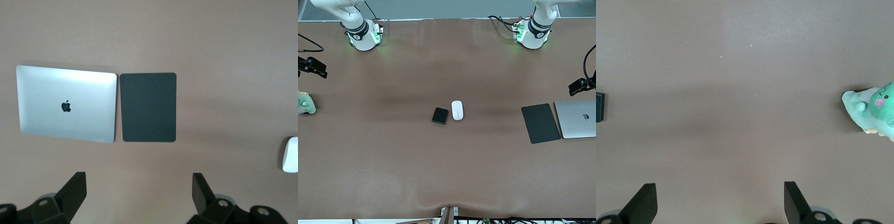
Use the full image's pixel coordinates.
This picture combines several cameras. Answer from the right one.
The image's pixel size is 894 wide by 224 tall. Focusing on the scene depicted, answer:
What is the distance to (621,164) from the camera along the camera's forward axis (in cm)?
63.9

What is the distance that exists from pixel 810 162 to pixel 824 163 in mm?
43

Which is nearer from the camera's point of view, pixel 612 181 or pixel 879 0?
pixel 879 0

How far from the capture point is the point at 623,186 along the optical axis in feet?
2.159

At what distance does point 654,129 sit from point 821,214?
23.19 inches

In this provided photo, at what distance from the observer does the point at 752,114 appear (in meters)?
0.618

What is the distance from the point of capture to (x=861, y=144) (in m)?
0.658

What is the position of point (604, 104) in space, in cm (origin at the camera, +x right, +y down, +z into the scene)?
(-39.6, -2.2, 58.8)

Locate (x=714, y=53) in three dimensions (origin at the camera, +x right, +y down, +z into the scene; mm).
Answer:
(-81, -155, 571)

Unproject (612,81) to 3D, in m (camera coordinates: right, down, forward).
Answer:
(-0.366, -0.083, 0.576)

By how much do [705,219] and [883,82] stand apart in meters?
0.674

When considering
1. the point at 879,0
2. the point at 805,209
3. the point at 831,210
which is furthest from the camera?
the point at 831,210

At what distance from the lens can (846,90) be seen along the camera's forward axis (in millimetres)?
613

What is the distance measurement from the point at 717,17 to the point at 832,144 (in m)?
0.483

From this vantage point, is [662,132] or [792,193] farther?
[662,132]

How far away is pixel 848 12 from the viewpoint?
0.561m

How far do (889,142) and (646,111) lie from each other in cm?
71.6

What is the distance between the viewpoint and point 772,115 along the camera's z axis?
621 mm

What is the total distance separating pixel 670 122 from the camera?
61.3 cm

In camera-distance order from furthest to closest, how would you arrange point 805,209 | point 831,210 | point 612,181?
1. point 831,210
2. point 612,181
3. point 805,209

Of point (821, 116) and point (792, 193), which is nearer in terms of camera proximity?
point (792, 193)

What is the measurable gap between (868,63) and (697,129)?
50.5 centimetres

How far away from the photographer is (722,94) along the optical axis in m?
0.600
